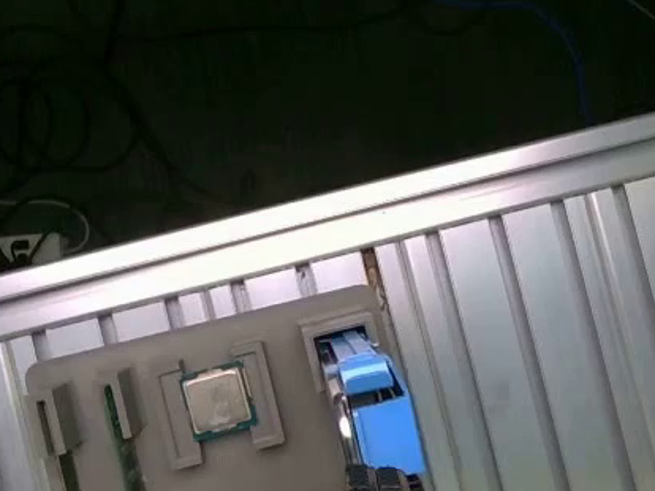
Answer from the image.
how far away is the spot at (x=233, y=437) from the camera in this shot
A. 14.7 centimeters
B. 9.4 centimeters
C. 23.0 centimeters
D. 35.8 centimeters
D

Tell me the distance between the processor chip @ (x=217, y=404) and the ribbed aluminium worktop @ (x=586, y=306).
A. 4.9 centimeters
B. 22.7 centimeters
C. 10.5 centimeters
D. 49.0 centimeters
B

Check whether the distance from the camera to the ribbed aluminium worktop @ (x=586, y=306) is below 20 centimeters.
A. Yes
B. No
B

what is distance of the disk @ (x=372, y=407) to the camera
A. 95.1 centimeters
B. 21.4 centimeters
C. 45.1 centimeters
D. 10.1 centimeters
B

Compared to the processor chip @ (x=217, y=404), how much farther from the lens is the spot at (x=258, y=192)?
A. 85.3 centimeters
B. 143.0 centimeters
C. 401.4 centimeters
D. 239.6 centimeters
A

